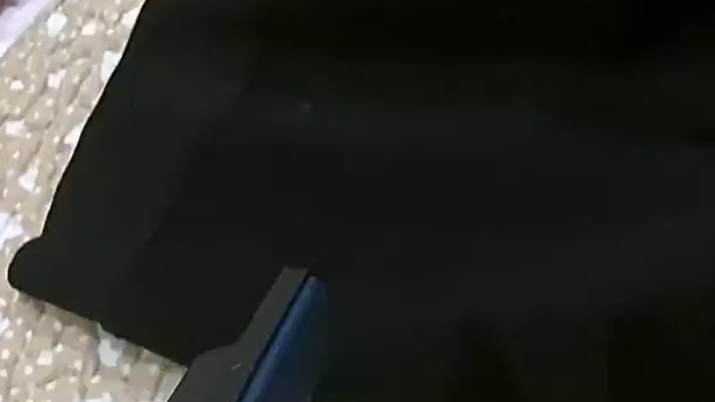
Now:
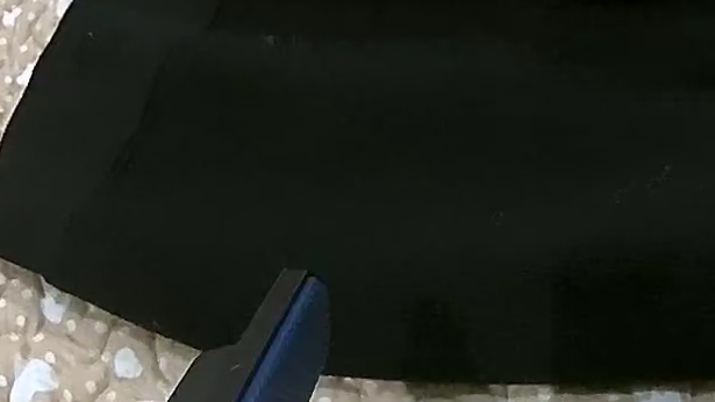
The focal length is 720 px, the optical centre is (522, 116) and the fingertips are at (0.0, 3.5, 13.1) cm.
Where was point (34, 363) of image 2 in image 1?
out of view
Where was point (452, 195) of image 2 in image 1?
[474, 251]
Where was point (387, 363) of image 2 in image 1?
[417, 400]
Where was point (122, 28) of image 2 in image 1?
[164, 95]
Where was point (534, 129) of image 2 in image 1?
[546, 189]
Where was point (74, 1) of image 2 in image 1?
[118, 67]
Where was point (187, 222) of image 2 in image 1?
[231, 275]
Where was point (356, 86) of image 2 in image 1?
[383, 151]
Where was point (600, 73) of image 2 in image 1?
[607, 136]
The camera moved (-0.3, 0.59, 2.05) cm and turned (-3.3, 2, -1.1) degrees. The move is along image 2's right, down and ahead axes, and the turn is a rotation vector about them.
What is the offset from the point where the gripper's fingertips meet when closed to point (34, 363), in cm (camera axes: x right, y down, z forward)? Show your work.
In image 1: out of view, so can't triangulate
Depth by eye ≈ 16.3 cm
Right of the camera ≈ -14.1 cm
Down from the camera ≈ 7.1 cm
Offset = (right, down, depth) - fingertips = (-14.1, 7.1, 16.3) - (0.0, 3.5, 13.1) = (-14.1, 3.6, 3.2) cm
Between the fingers? no
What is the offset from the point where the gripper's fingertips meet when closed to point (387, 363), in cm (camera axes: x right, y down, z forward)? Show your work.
In image 1: (417, 400)
Lens distortion: too large to triangulate
Depth by eye ≈ 17.0 cm
Right of the camera ≈ -3.4 cm
Down from the camera ≈ 6.2 cm
Offset = (right, down, depth) - fingertips = (-3.4, 6.2, 17.0) - (0.0, 3.5, 13.1) = (-3.4, 2.7, 3.9) cm
Between the fingers? no
